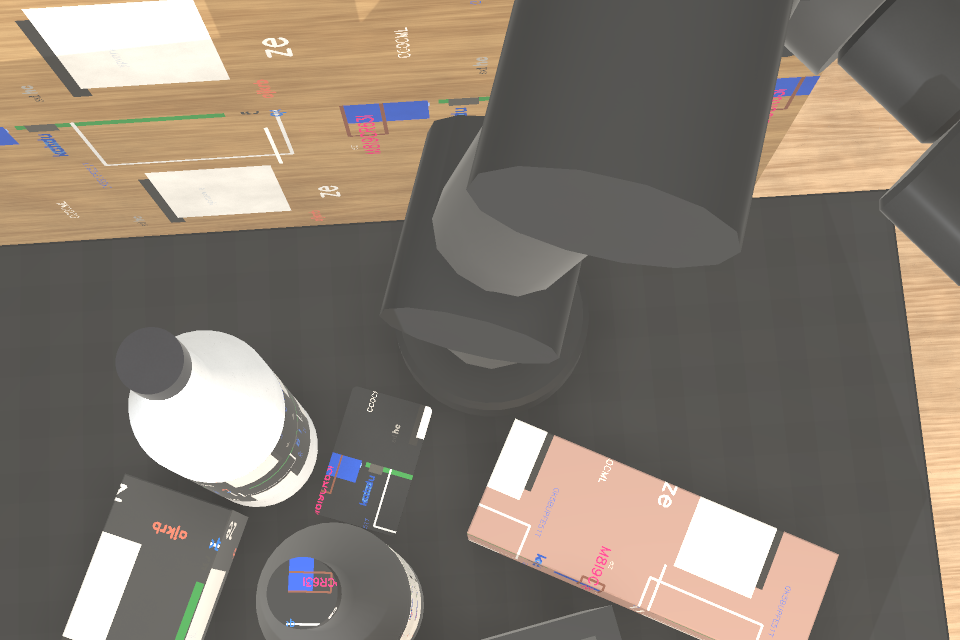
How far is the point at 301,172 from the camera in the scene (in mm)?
1298

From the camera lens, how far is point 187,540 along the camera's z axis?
33.09 inches

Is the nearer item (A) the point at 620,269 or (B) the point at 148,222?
(A) the point at 620,269

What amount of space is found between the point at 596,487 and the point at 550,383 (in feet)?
0.268

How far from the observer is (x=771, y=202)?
0.944 meters

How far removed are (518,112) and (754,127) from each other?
0.077m

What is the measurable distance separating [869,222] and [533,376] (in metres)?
0.254

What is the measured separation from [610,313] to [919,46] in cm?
40.4

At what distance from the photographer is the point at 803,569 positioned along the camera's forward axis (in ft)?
2.697

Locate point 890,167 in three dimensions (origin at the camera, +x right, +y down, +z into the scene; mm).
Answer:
(497, -185, 1711)

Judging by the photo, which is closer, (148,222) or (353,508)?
(353,508)

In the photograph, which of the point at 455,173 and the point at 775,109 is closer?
the point at 455,173

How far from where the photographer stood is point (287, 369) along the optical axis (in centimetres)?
92.1

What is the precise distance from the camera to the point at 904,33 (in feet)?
1.797

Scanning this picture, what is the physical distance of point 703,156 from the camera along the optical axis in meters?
0.441

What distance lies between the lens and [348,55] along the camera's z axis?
41.14 inches

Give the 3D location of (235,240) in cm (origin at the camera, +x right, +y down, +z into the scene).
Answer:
(-16.3, -5.3, 94.0)
